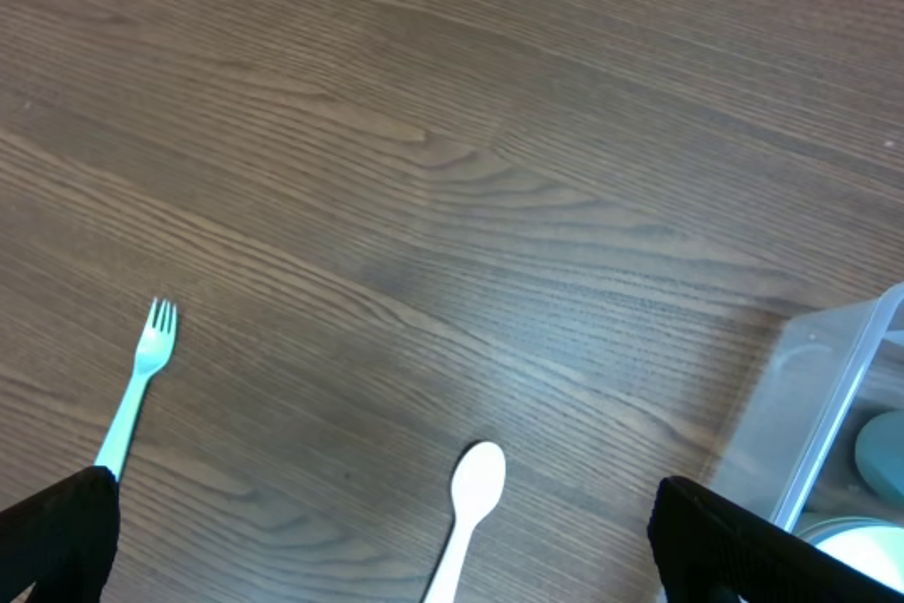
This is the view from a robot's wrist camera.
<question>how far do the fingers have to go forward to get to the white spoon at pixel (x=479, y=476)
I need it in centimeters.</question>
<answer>Projected onto the approach axis, the distance from the fingertips to the white spoon at pixel (x=479, y=476) comes to 20.4 centimeters.</answer>
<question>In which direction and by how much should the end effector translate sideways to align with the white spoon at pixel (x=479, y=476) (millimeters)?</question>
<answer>Centering the tool tip on the white spoon at pixel (x=479, y=476) calls for a sideways translation of 60 millimeters right.</answer>
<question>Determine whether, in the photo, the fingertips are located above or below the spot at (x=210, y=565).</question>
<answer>In the photo, the fingertips are above the spot at (x=210, y=565).</answer>
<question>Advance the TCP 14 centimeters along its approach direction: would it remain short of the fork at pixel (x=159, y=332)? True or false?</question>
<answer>True</answer>
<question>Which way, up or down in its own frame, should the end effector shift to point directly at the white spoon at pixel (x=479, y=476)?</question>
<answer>For pointing at the white spoon at pixel (x=479, y=476), the required vertical shift in the gripper frame is down.</answer>
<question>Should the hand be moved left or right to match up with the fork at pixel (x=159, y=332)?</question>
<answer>The side of the gripper that the fork at pixel (x=159, y=332) is on is the left.</answer>
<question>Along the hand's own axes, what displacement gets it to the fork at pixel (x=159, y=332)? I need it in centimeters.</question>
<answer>The hand-frame displacement from the fingertips to the fork at pixel (x=159, y=332) is 16.6 centimeters left, 11.8 centimeters down and 26.9 centimeters forward.</answer>
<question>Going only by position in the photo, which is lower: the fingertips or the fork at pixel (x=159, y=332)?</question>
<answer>In the photo, the fingertips appear lower than the fork at pixel (x=159, y=332).</answer>
